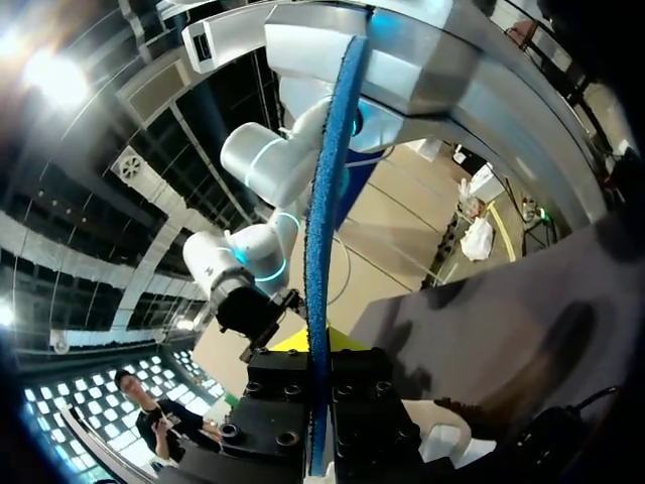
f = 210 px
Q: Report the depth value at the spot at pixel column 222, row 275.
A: 32.1cm
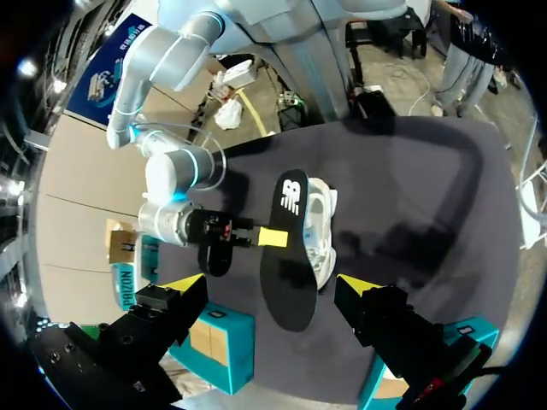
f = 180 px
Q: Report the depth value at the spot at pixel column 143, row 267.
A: 129.9cm
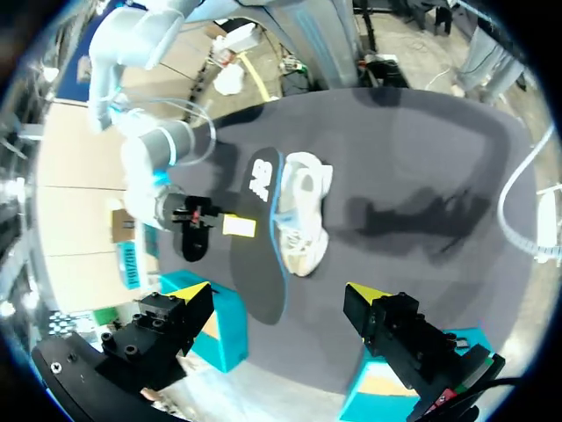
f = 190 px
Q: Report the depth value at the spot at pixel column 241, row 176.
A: 57.6cm
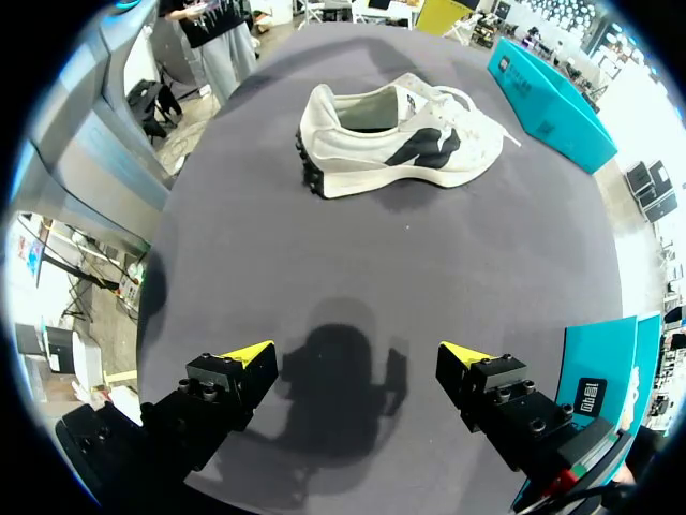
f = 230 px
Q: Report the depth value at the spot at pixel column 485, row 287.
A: 24.0cm
